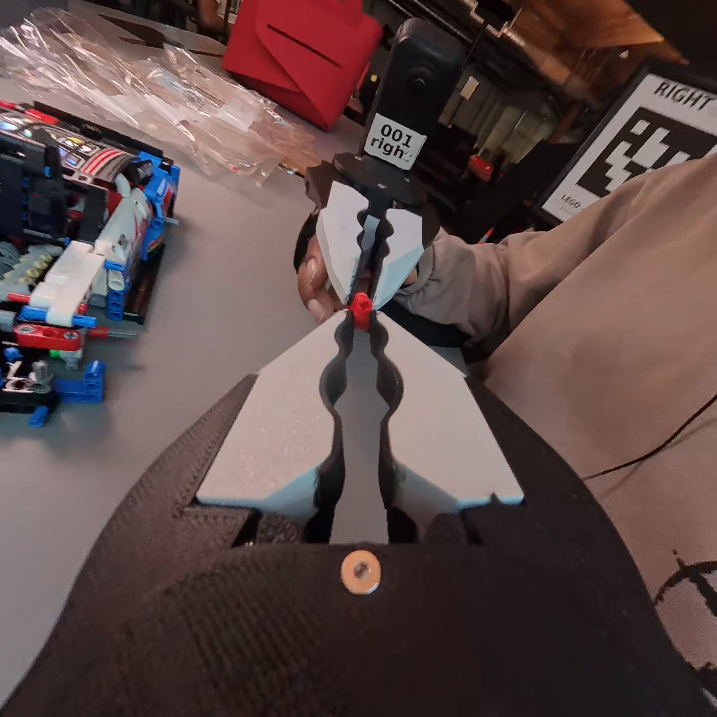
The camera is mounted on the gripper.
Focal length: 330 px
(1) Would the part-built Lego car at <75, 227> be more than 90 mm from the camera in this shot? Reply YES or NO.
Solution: YES
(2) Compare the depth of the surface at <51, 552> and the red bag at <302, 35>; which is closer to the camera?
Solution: surface at <51, 552>
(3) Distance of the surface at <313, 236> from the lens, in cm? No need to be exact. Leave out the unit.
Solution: 21
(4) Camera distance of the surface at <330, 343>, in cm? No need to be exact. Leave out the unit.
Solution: 11
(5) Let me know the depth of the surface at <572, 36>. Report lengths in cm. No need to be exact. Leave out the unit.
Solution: 440
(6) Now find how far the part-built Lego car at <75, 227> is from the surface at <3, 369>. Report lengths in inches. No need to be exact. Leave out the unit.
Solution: 3
